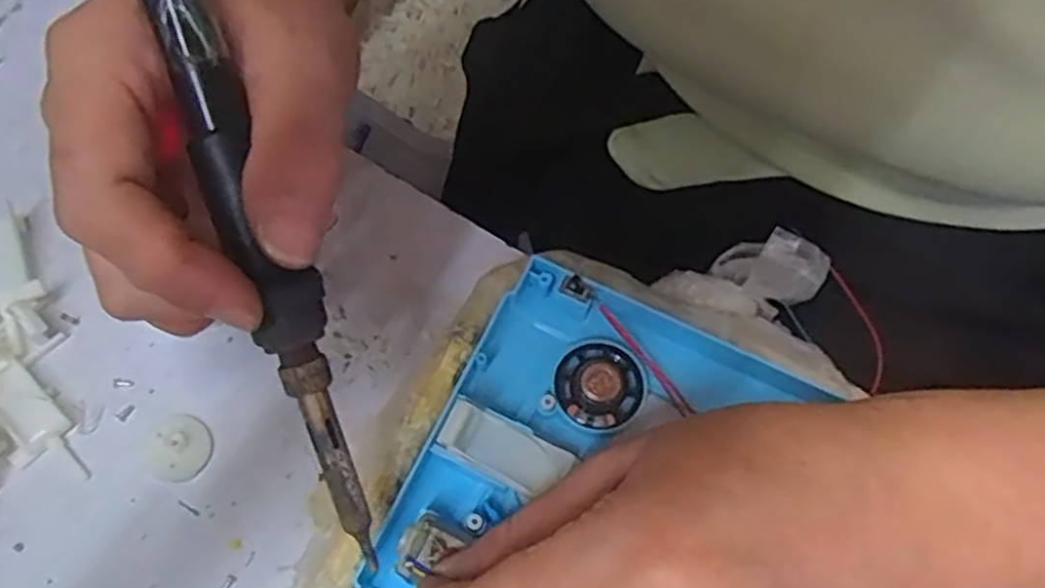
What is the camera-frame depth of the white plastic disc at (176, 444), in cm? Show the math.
Opposite edges: (180, 413), (180, 483)
Actual span across the line of sight ~ 2.5 cm
Span in pixels = 483 - 413 = 70 px
Focal length ~ 760 px
Distance = focal length * actual span / span in pixels = 760 * 2.5 / 70 = 27.1 cm
